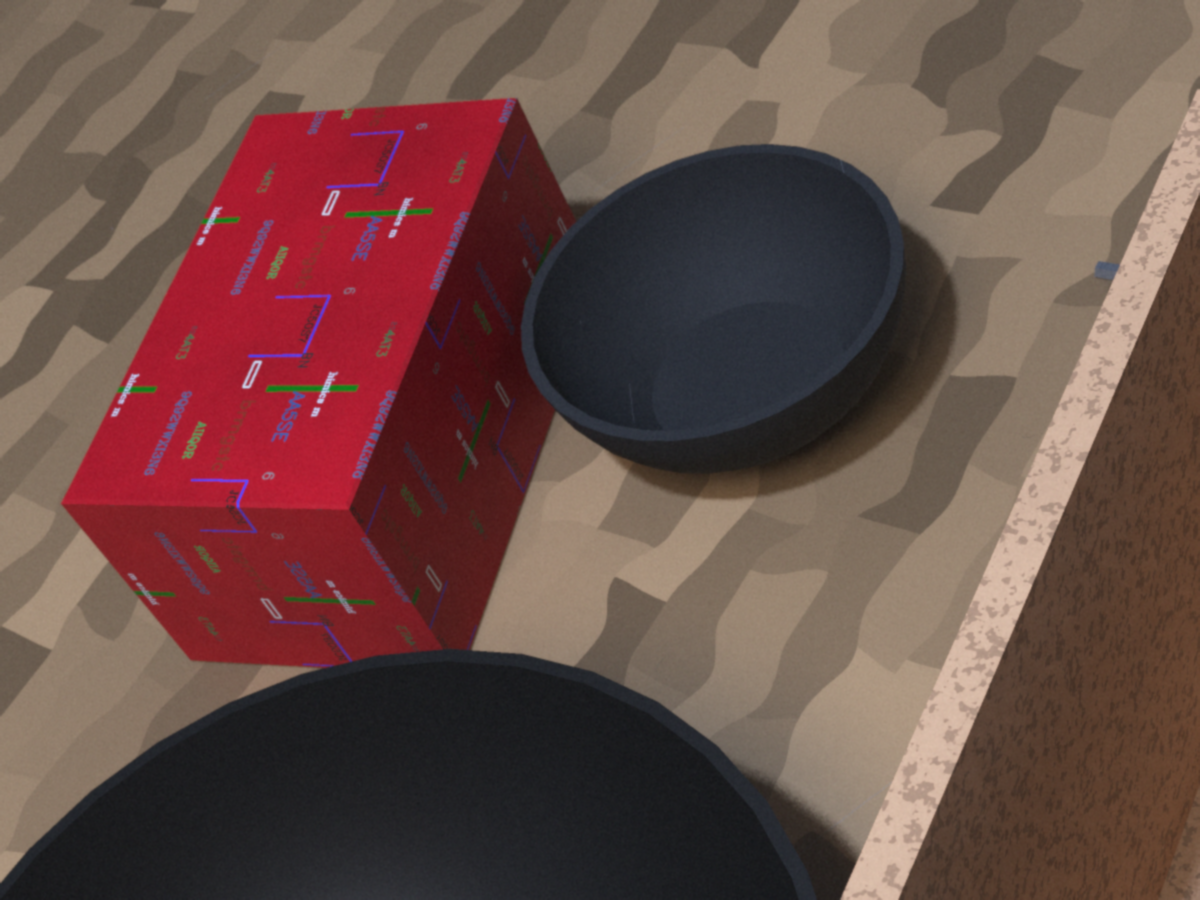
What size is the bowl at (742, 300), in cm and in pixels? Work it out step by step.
Real span ≈ 9.2 cm
Edge pixels: (546, 398), (898, 223)
Apparent span = √((898 - 546)² + (398 - 223)²) = 393 px
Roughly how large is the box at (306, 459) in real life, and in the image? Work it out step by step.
Real span ≈ 14.8 cm
Edge pixels: (234, 662), (433, 103)
Apparent span = √((433 - 234)² + (662 - 103)²) = 593 px
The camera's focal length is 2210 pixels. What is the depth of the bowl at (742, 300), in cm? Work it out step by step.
Distance from the camera = focal length × real span / apparent span = 2210 × 9.2 / 393 = 51.7 cm
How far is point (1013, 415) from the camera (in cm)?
51.9
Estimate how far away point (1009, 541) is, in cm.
34.7
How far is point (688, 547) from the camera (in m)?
0.53
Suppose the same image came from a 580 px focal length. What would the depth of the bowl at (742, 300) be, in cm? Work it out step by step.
Distance from the camera = focal length × real span / apparent span = 580 × 9.2 / 393 = 13.6 cm
